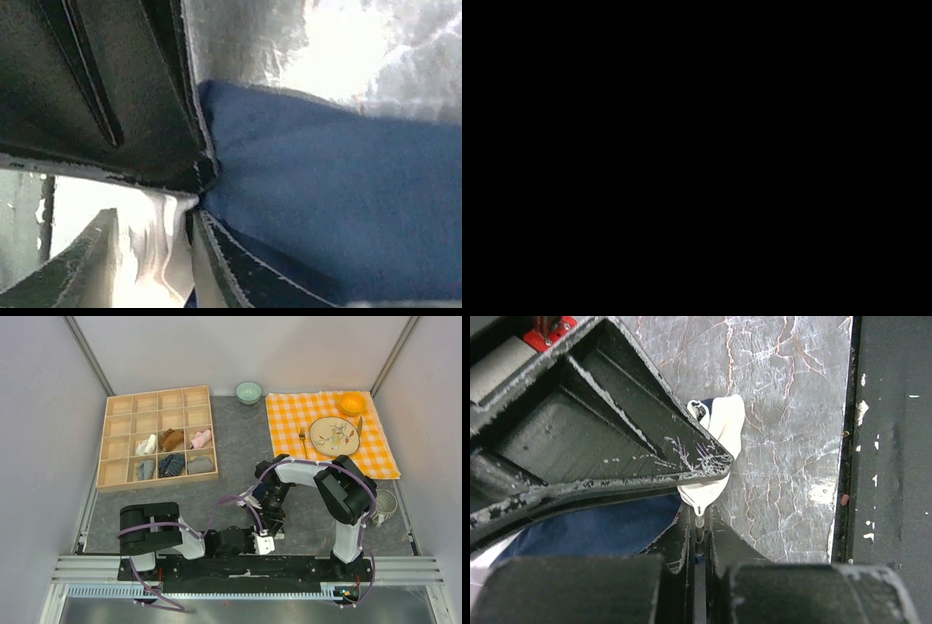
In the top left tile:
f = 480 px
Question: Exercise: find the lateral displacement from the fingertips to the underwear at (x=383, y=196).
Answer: right: 5.5cm

